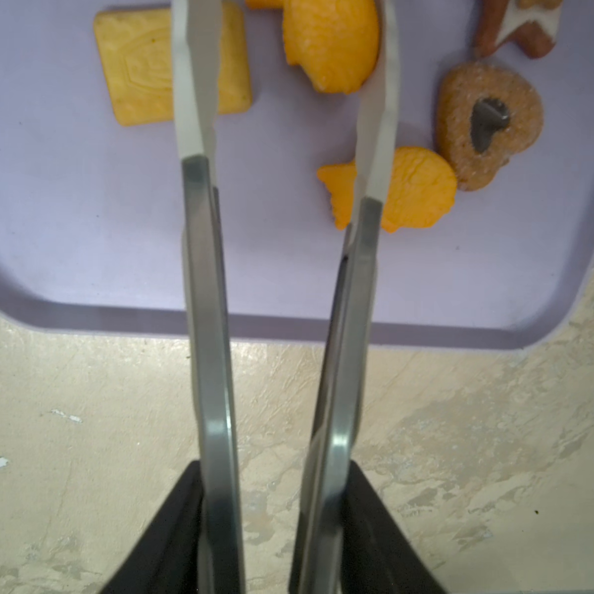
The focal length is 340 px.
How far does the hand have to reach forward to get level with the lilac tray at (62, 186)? 0.092 metres
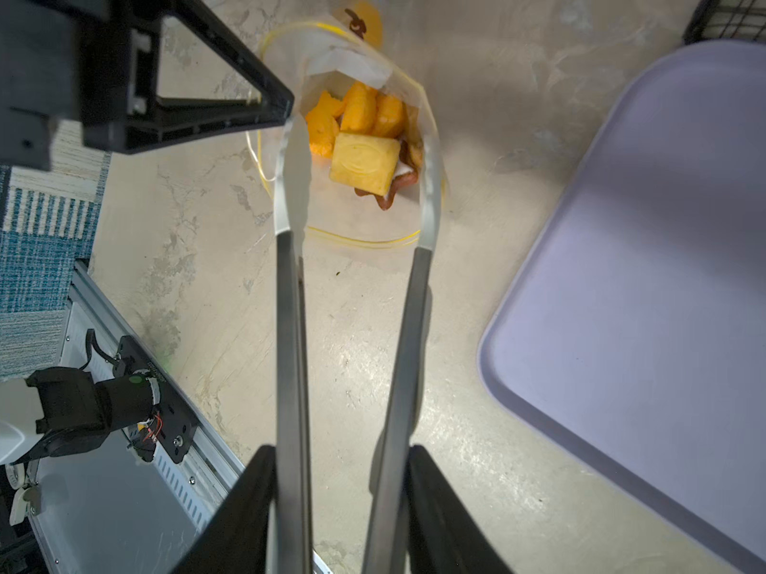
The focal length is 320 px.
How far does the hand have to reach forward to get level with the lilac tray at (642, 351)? 0.096 metres
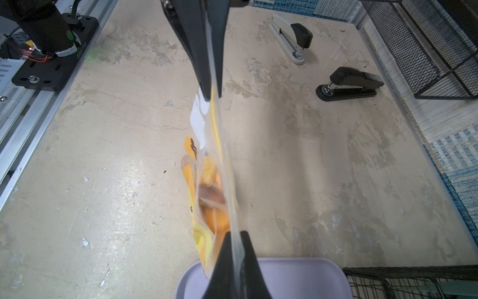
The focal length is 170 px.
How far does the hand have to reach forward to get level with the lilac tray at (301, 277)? 0.071 metres
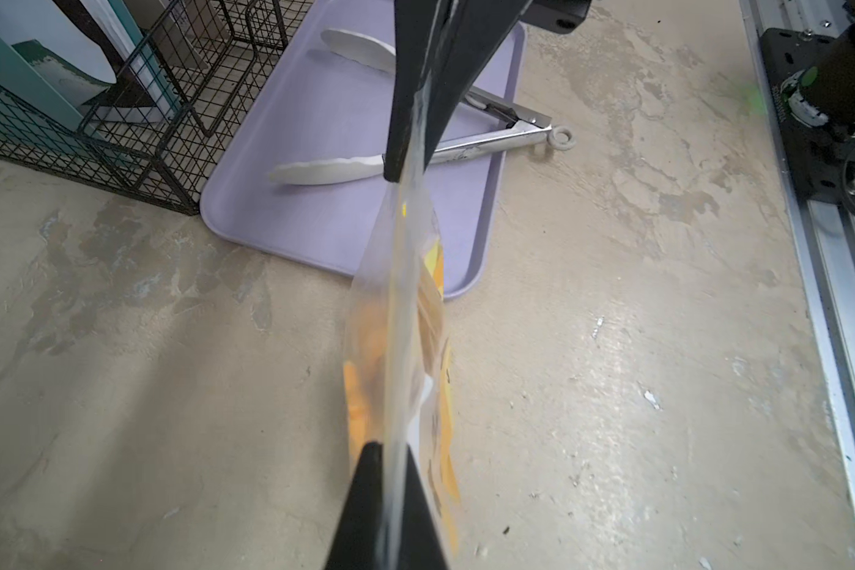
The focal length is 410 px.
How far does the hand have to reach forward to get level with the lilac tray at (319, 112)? 0.311 metres
